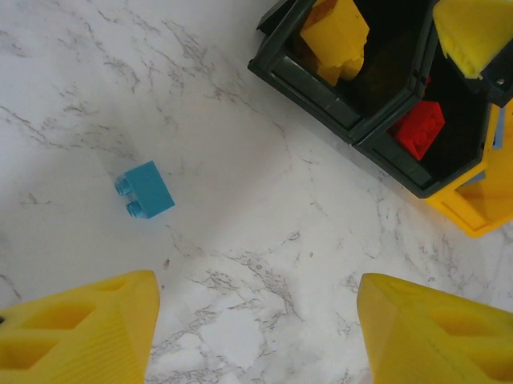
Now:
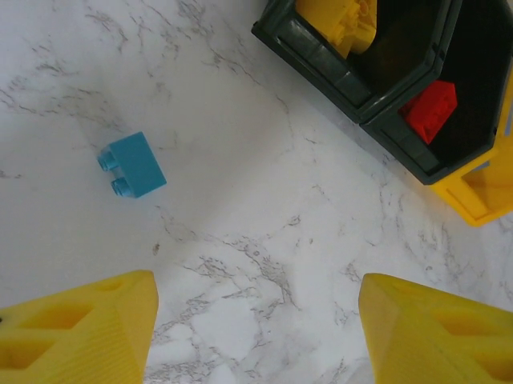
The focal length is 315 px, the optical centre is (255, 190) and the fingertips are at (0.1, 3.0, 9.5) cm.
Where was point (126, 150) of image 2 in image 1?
[139, 177]
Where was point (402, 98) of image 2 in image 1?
[390, 118]
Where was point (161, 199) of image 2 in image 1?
[170, 219]
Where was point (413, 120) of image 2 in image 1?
[402, 138]
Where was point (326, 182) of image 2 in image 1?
[324, 198]
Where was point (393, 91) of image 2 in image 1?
[382, 113]
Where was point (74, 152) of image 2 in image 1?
[95, 180]
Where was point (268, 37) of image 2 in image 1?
[263, 72]
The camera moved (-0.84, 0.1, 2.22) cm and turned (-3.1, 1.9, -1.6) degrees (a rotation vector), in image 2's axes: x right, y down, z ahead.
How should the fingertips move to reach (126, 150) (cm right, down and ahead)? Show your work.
In image 1: (139, 177)
Lens distortion: small
Corrected for the turn = (139, 177) rotated by (3.1, -1.9, 1.6) degrees = (127, 156)
Parallax in y = 156 - 150 = 6 px, too small to triangulate
Depth ≈ 16.3 cm
Right of the camera = (x - centre x) * depth / focal length = (126 - 255) * 16.3 / 315 = -6.7 cm
Down from the camera = (y - centre y) * depth / focal length = (150 - 190) * 16.3 / 315 = -2.1 cm
Offset = (right, down, depth) - fingertips = (-6.7, -2.1, 16.3) - (0.1, 3.0, 9.5) = (-6.8, -5.1, 6.8) cm
Between the fingers? no
